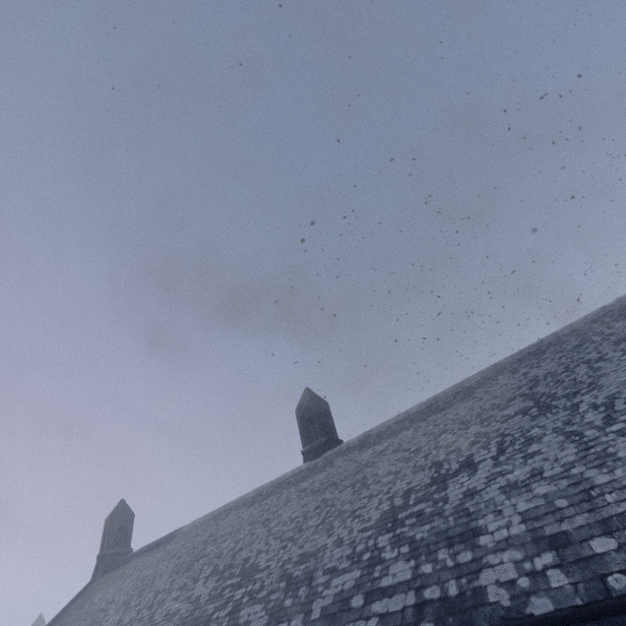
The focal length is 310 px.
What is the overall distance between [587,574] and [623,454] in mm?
2605

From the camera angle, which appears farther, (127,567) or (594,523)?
(127,567)

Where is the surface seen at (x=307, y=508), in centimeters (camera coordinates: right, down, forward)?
(-21, 783, 1251)

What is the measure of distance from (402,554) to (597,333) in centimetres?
940

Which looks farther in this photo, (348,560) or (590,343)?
(590,343)

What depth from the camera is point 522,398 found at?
9.94 meters

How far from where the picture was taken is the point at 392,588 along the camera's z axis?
6859mm

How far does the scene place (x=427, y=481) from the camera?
9.26m

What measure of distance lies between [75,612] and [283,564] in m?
17.9

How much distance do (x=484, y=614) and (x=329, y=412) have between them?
12768mm

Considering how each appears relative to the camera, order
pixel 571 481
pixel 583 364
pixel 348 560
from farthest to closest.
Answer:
1. pixel 583 364
2. pixel 348 560
3. pixel 571 481

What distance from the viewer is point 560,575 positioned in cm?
515

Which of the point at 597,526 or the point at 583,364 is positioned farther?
the point at 583,364

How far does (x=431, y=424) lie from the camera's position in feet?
40.0

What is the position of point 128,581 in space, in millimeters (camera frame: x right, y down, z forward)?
(-10164, 14852, 17273)

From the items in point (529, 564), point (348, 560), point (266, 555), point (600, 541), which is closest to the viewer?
point (600, 541)

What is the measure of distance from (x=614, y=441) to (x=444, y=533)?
13.5 feet

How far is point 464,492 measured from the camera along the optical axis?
7957 mm

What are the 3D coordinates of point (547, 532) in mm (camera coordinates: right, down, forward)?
(4364, 4110, 5847)

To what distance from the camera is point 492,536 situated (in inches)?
254

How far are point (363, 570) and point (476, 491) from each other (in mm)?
3413

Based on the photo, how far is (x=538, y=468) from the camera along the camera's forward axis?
7179 millimetres

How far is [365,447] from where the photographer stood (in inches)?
560
